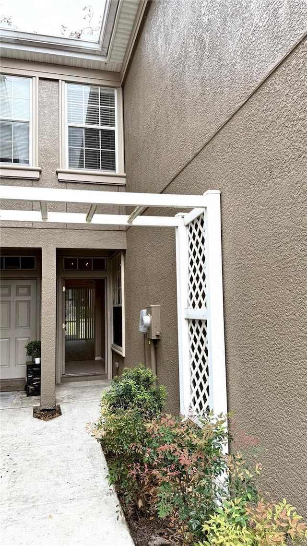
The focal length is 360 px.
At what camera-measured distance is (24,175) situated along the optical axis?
20.5 ft

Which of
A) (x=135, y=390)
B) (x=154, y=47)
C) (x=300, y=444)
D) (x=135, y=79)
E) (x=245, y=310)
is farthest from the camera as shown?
(x=135, y=79)

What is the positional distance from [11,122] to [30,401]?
16.0 ft

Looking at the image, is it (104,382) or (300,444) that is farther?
(104,382)

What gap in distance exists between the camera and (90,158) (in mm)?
6691

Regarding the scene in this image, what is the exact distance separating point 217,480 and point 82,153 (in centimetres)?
584

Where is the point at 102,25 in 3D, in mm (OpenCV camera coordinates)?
(-831, -4022, 5926)

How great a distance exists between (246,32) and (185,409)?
9.58ft

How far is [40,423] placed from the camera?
524 cm

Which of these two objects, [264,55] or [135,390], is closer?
[264,55]

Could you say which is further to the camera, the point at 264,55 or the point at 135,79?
the point at 135,79

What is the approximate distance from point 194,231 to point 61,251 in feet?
15.8

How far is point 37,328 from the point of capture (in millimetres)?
7621

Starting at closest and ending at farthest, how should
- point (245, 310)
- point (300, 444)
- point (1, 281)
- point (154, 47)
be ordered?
point (300, 444) → point (245, 310) → point (154, 47) → point (1, 281)

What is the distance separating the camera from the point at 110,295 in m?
7.90

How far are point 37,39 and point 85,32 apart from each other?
32.4 inches

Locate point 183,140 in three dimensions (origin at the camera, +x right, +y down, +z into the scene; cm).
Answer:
(31, -134, 368)

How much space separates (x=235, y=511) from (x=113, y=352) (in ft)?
20.0

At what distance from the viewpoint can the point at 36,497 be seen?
3252 mm

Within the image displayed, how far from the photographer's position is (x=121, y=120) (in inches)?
270

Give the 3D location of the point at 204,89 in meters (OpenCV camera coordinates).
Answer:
(0.44, -1.58, 3.14)

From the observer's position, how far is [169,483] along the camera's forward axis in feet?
7.17

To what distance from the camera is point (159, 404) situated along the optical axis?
3158mm
